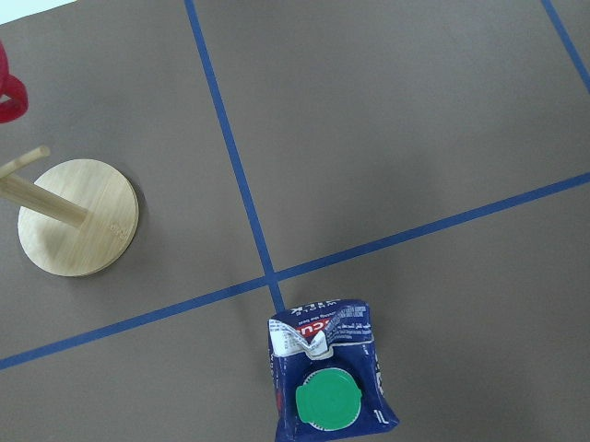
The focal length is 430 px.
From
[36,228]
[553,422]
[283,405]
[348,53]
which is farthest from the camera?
[348,53]

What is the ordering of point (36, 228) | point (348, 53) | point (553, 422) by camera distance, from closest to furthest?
point (553, 422) → point (36, 228) → point (348, 53)

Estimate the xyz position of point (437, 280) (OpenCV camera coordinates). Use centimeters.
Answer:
(14.5, 5.8, 43.7)

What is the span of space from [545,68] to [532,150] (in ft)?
0.33

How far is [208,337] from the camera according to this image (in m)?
0.43

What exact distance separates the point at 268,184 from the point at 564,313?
0.33 m

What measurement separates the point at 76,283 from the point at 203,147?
0.646 ft

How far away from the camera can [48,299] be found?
0.45m

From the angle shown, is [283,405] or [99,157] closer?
[283,405]

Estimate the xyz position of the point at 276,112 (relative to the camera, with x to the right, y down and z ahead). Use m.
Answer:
(-0.022, -0.125, 0.483)

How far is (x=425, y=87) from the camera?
0.48m

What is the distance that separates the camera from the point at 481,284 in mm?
434

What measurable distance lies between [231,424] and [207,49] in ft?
1.35

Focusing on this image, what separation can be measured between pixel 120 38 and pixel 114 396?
0.40 metres

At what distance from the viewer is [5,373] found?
43.4 centimetres

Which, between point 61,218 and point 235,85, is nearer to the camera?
point 61,218

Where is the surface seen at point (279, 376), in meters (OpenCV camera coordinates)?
(-0.009, 0.084, 0.236)

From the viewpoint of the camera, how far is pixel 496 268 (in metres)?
0.44

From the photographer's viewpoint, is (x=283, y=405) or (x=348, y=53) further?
(x=348, y=53)

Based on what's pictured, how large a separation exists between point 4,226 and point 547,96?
0.61 meters

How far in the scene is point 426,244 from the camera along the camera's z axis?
1.460 feet

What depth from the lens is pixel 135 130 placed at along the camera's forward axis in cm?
48.5

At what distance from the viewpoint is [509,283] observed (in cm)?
43.3
